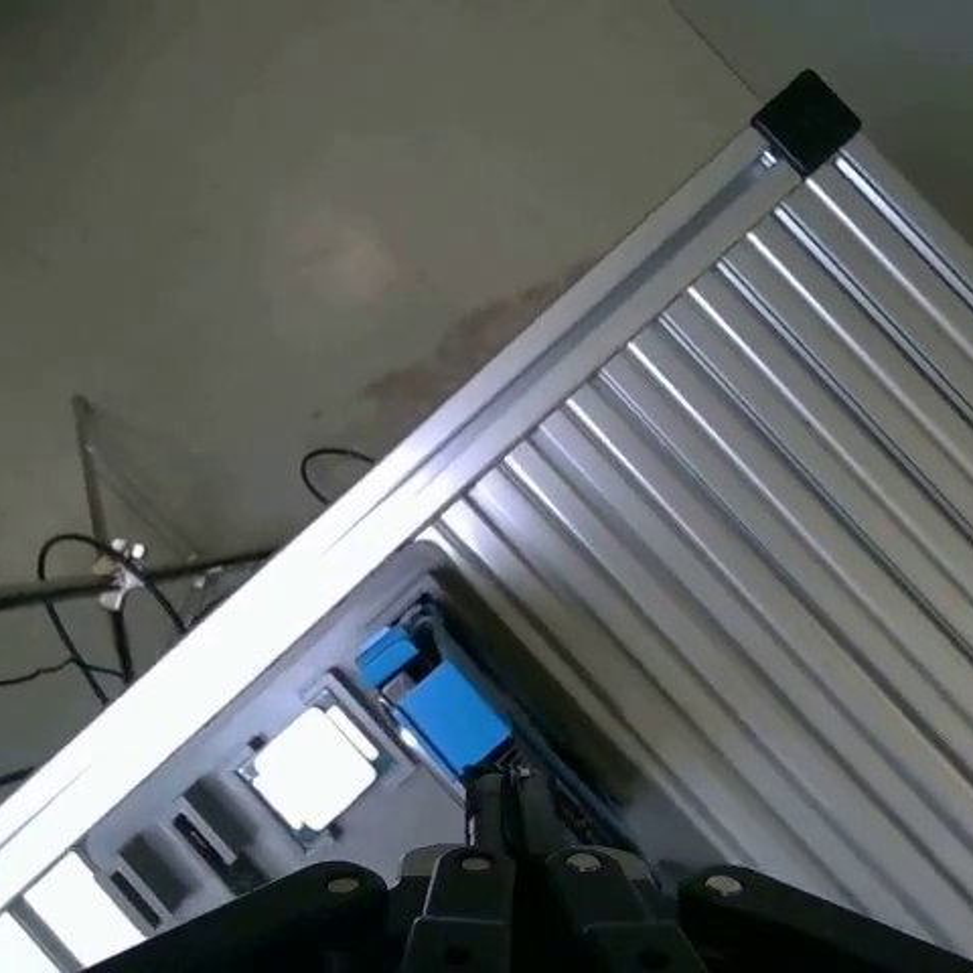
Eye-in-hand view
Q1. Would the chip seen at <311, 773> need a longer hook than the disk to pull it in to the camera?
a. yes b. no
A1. a. yes

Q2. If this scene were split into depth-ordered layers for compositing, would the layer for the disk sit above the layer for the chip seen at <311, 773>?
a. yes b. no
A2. a. yes

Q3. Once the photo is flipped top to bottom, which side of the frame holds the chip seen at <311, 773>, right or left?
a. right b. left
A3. b. left

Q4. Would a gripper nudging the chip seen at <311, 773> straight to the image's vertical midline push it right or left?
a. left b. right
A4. b. right

